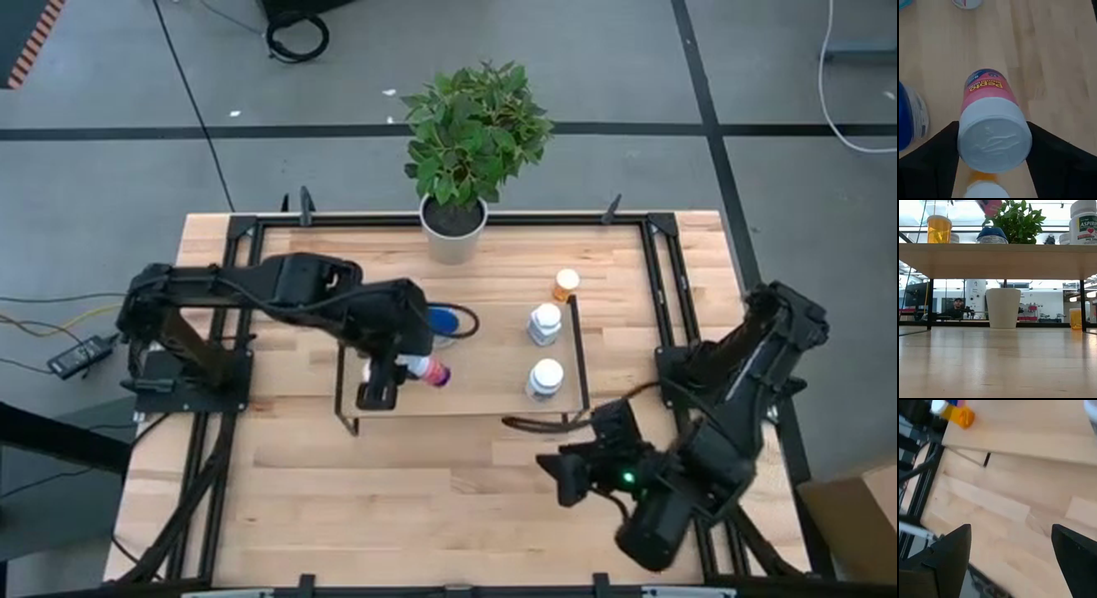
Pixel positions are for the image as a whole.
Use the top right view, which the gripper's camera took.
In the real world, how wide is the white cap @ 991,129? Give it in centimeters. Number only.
3.5

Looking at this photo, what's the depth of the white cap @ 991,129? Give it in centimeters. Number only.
8.5

